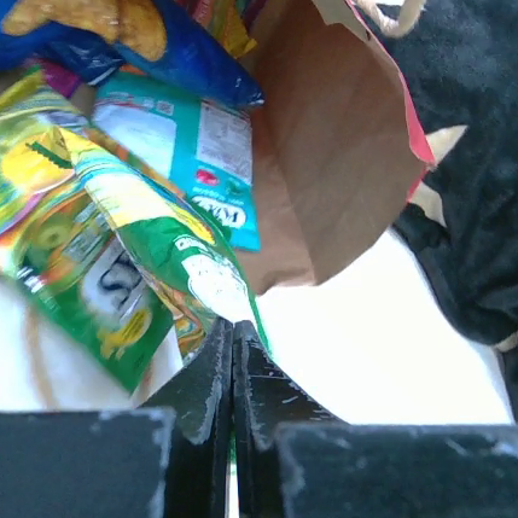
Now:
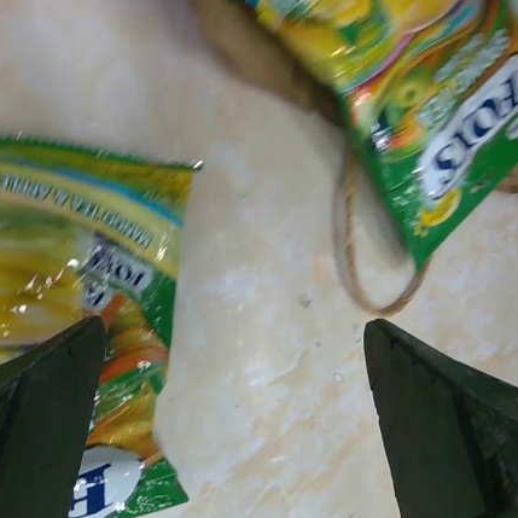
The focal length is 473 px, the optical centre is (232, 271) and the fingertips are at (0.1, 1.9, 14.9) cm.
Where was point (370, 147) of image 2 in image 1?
[25, 287]
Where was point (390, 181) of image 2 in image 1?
[61, 313]
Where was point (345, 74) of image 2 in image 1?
out of view
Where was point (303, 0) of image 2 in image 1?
out of view
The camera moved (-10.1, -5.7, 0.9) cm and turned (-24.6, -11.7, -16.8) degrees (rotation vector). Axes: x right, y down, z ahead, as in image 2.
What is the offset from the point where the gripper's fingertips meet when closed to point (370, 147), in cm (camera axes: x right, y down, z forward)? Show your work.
In image 1: (25, 287)
Lens distortion: small
With the camera's turn undone = (25, 287) rotated by (24.6, 11.7, 16.8) degrees = (152, 31)
Parallax in x = 152 - 370 = -218 px
Pixels from centre = 152 - 232 = -80 px
Depth = (focal length × move right - pixels from centre × move ahead) / parallax = (473 × (-10.1) - (-80) × 0.9) / (-218) = (-4777.3 - (-72)) / (-218) = -4705.3 / (-218) = 21.6 cm
Right of the camera = (x - centre x) × depth / focal length = (370 - 232) × 21.6 / 473 = 6.3 cm
Down from the camera = (y - centre y) × depth / focal length = (147 - 271) × 21.6 / 473 = -5.7 cm
Offset = (right, down, depth) - fingertips = (6.3, -5.7, 21.6) - (0.1, 1.9, 14.9) = (6.2, -7.6, 6.7) cm
Between the fingers? no
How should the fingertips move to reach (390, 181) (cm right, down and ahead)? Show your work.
In image 1: (61, 313)
Lens distortion: small
With the camera's turn undone = (61, 313) rotated by (24.6, 11.7, 16.8) degrees = (181, 69)
Parallax in x = 181 - 390 = -209 px
Pixels from centre = 181 - 232 = -51 px
Depth = (focal length × move right - pixels from centre × move ahead) / parallax = (473 × (-10.1) - (-51) × 0.9) / (-209) = (-4777.3 - (-45.9)) / (-209) = -4731.4 / (-209) = 22.6 cm
Right of the camera = (x - centre x) × depth / focal length = (390 - 232) × 22.6 / 473 = 7.5 cm
Down from the camera = (y - centre y) × depth / focal length = (181 - 271) × 22.6 / 473 = -4.3 cm
Offset = (right, down, depth) - fingertips = (7.5, -4.3, 22.6) - (0.1, 1.9, 14.9) = (7.4, -6.2, 7.7) cm
Between the fingers? no
